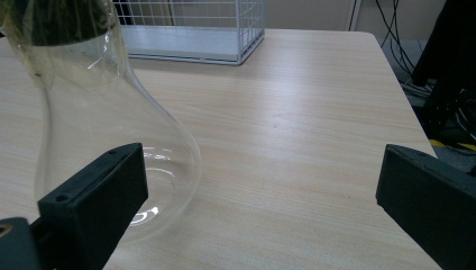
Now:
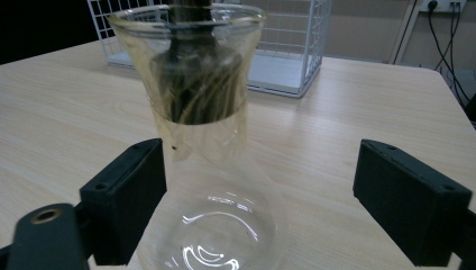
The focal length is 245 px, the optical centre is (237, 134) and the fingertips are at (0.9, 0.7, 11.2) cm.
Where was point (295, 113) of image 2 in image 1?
[234, 78]
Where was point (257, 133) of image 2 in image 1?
[193, 98]
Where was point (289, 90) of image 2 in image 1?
[227, 58]
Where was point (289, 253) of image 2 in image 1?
[210, 195]
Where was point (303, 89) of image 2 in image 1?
[243, 56]
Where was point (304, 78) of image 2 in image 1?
[243, 45]
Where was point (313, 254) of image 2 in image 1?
[234, 193]
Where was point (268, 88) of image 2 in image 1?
[207, 58]
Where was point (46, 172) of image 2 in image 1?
out of view
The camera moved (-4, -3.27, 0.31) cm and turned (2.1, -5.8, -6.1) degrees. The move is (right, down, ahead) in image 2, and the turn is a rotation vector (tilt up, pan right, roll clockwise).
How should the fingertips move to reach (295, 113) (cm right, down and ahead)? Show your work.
In image 1: (234, 78)
Lens distortion: small
Without the rotation = (234, 78) rotated by (-2.1, 5.8, 6.1) degrees = (264, 88)
Parallax in x = 264 - 295 = -31 px
Pixels from centre = 264 - 237 = 27 px
Depth = (focal length * move right - pixels from centre * move ahead) / parallax = (245 * (-4) - 27 * 0.31) / (-31) = (-980 - 8.37) / (-31) = -988.37 / (-31) = 31.9 cm
Right of the camera = (x - centre x) * depth / focal length = (295 - 237) * 31.9 / 245 = 7.6 cm
Down from the camera = (y - centre y) * depth / focal length = (113 - 134) * 31.9 / 245 = -2.7 cm
From the fingertips = (right, down, depth) - fingertips = (7.6, -2.7, 31.9) - (0.9, 0.7, 11.2) = (6.7, -3.4, 20.7) cm
Between the fingers? no
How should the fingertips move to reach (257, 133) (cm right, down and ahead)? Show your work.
In image 1: (193, 98)
Lens distortion: small
Without the rotation = (193, 98) rotated by (-2.1, 5.8, 6.1) degrees = (222, 104)
Parallax in x = 222 - 257 = -35 px
Pixels from centre = 222 - 237 = -15 px
Depth = (focal length * move right - pixels from centre * move ahead) / parallax = (245 * (-4) - (-15) * 0.31) / (-35) = (-980 - (-4.65)) / (-35) = -975.35 / (-35) = 27.9 cm
Right of the camera = (x - centre x) * depth / focal length = (257 - 237) * 27.9 / 245 = 2.3 cm
Down from the camera = (y - centre y) * depth / focal length = (133 - 134) * 27.9 / 245 = -0.1 cm
From the fingertips = (right, down, depth) - fingertips = (2.3, -0.1, 27.9) - (0.9, 0.7, 11.2) = (1.4, -0.8, 16.7) cm
Between the fingers? no
